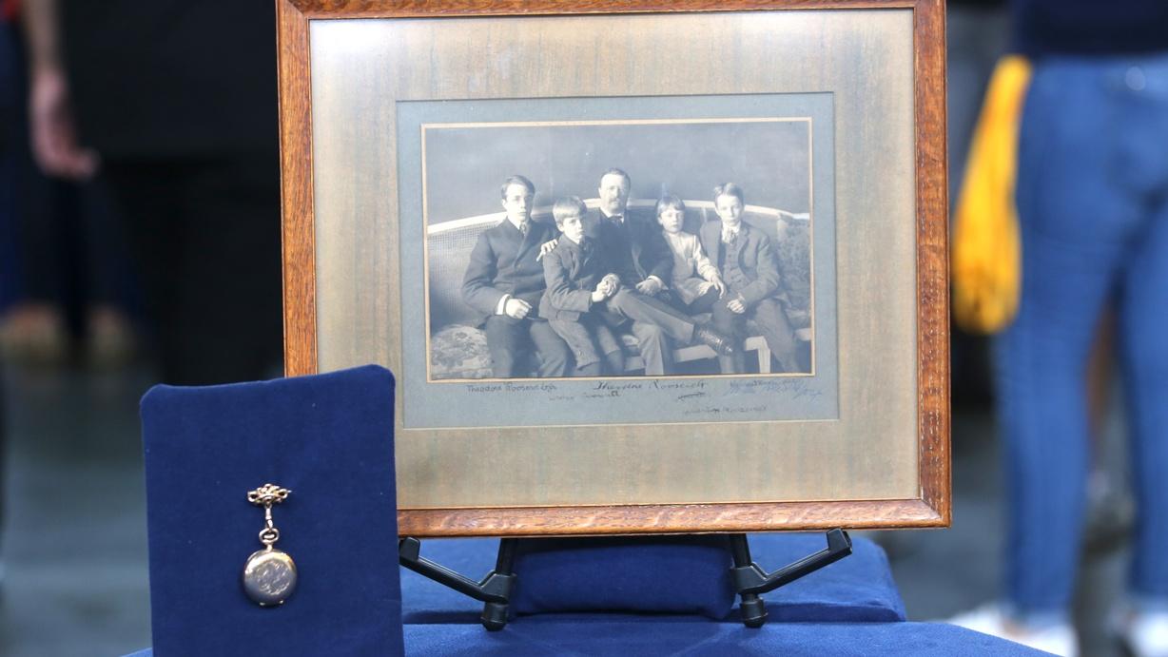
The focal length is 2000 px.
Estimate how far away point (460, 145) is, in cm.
140.3
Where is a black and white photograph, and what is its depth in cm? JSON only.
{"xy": [618, 246], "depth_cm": 140.4}
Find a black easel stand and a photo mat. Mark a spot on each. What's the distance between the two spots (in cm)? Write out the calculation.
Black easel stand: pixel (506, 575), depth ≈ 145.0 cm
Photo mat: pixel (653, 170), depth ≈ 140.4 cm
Offset in the image plane ≈ 30.9 cm
Depth offset = 145.0 - 140.4 = 4.6 cm
Distance = √(offset in the image plane² + depth offset²) = √(30.9² + 4.6²) = 31.2 cm
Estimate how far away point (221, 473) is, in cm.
131.8
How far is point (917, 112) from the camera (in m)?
1.395
